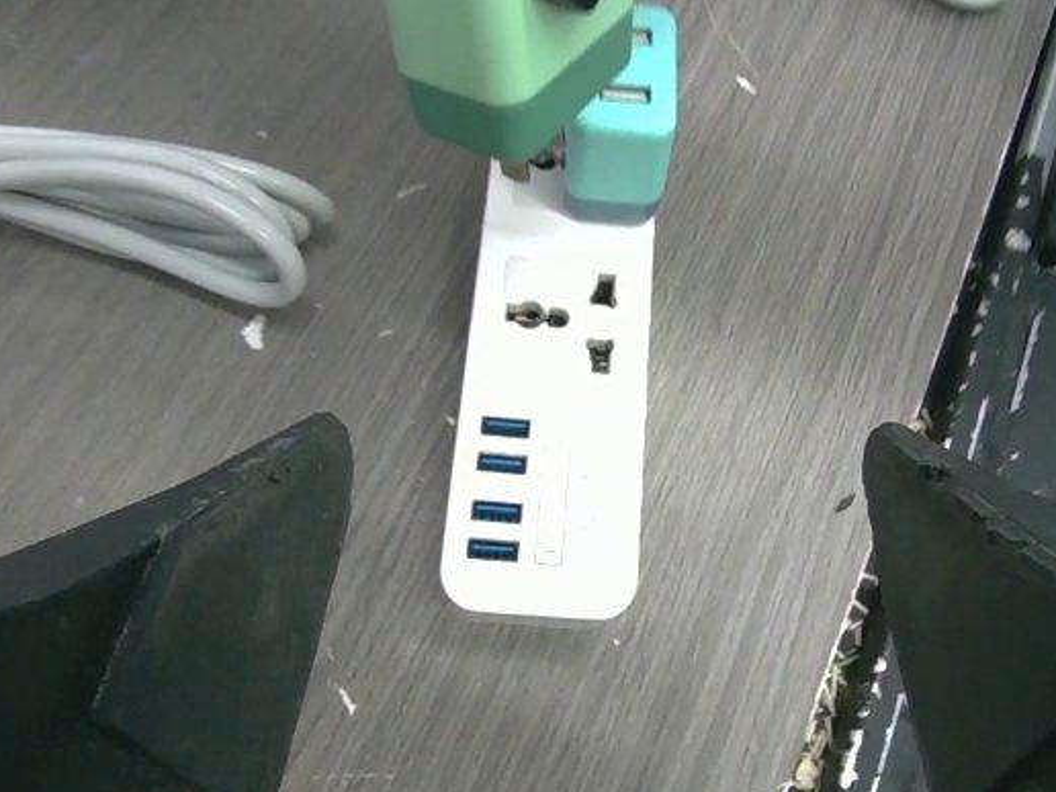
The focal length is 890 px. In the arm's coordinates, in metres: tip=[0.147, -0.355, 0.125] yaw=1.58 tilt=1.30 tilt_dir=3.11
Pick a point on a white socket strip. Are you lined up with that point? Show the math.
White socket strip: pixel (545, 510)
Where the gripper would land if lowered vertically: (566, 531)
Error right in the picture ≈ -0.005 m
Error up in the picture ≈ 0.005 m
Picture right, in the arm's axes = (cos(yaw), sin(yaw)) = (cos(1.58), sin(1.58)) = (-0.009, 1.000)
Picture up, in the arm's axes = (-sin(yaw), cos(yaw)) = (-1.000, -0.009)
Move = error right × picture right + error up × picture up = -0.005 × (-0.009, 1.000) + 0.005 × (-1.000, -0.009) = (-0.005, -0.005) m
Goal = tip + move = (0.147, -0.355) + (-0.005, -0.005) = (0.142, -0.360) m
Distance to move = √((-0.005)² + (-0.005)²) = 0.007 m
Lined up (within 0.02 m)? 0.007 < 0.02, so yes
